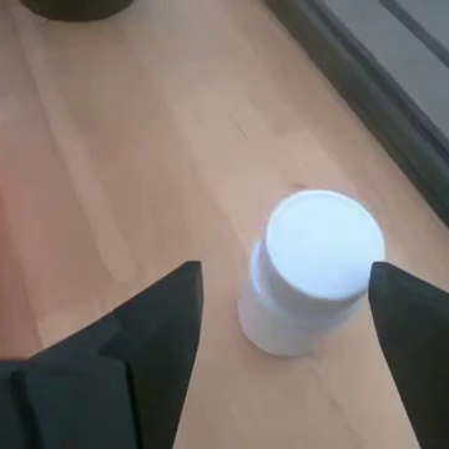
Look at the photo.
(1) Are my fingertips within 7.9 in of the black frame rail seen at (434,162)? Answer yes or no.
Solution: yes
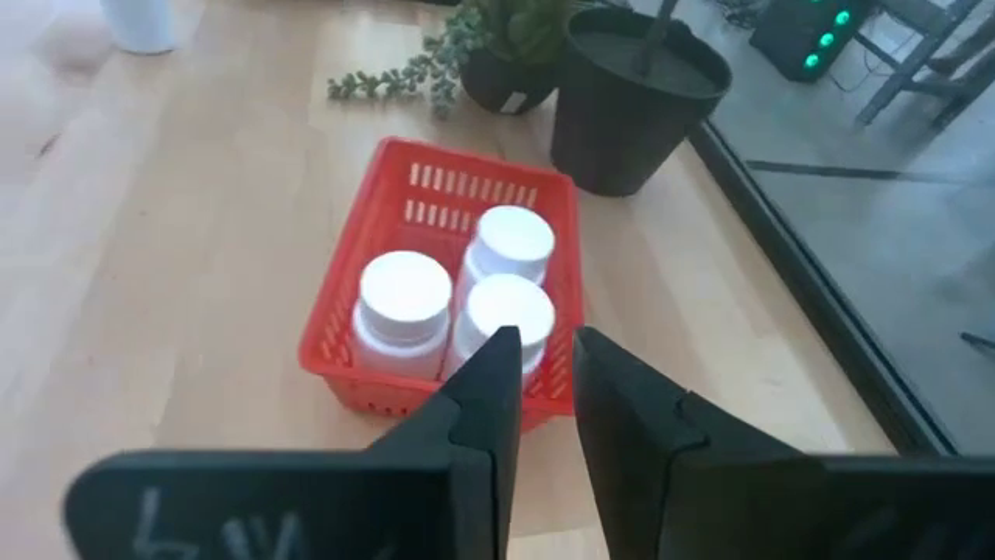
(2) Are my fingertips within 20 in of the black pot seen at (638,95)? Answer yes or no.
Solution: yes
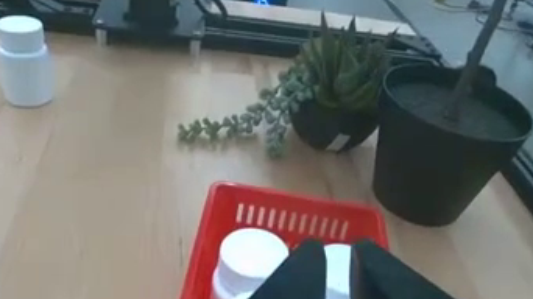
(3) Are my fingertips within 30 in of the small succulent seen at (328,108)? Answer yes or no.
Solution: yes
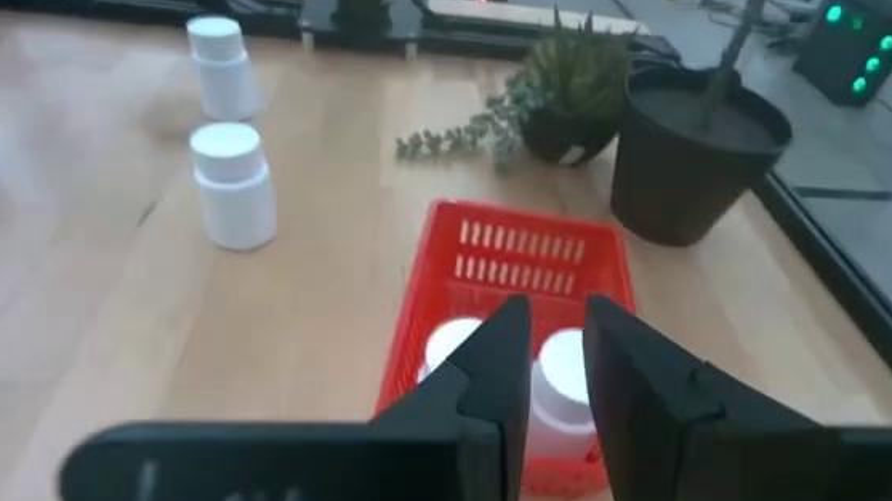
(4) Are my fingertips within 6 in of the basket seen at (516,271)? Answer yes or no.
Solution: no
